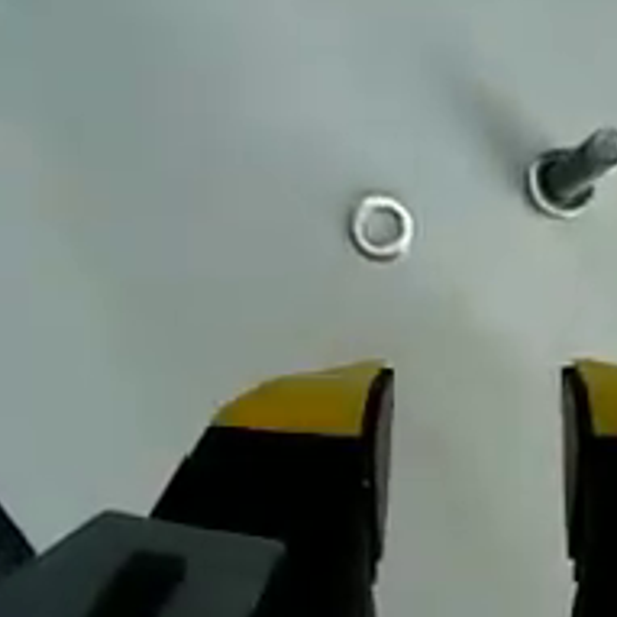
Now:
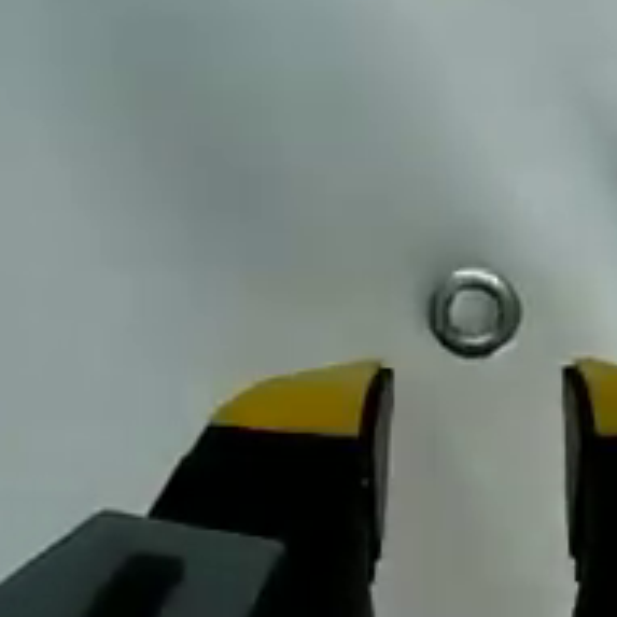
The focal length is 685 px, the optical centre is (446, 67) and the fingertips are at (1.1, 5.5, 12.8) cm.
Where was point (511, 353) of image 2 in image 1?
[410, 259]
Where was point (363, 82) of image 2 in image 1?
[283, 69]
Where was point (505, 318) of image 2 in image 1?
[404, 231]
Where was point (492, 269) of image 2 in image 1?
[393, 197]
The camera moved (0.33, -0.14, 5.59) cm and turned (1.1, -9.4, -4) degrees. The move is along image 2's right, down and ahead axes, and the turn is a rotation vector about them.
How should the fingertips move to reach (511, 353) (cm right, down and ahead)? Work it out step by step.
Match in image 1: (410, 259)
Lens distortion: too large to triangulate
Depth ≈ 13.1 cm
Right of the camera ≈ 1.3 cm
Down from the camera ≈ 5.9 cm
Offset = (right, down, depth) - fingertips = (1.3, 5.9, 13.1) - (1.1, 5.5, 12.8) = (0.2, 0.4, 0.3) cm
If I closed now, would that point be between the fingertips? yes
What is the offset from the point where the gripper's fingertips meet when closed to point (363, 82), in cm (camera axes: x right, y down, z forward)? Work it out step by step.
Match in image 1: (283, 69)
Lens distortion: too large to triangulate
Depth ≈ 15.2 cm
Right of the camera = (x - centre x) * depth / focal length = (363 - 446) * 15.2 / 685 = -1.8 cm
Down from the camera = (y - centre y) * depth / focal length = (82 - 67) * 15.2 / 685 = 0.3 cm
Offset = (right, down, depth) - fingertips = (-1.8, 0.3, 15.2) - (1.1, 5.5, 12.8) = (-2.9, -5.2, 2.4) cm
If I closed now, would that point be between the fingertips? no
